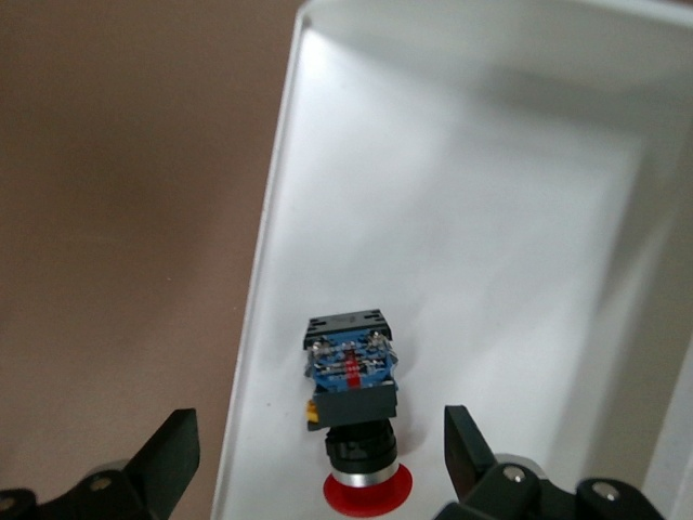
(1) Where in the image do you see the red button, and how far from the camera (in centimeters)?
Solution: (352,395), 17.9 centimetres
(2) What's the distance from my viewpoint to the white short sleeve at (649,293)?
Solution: not in the image
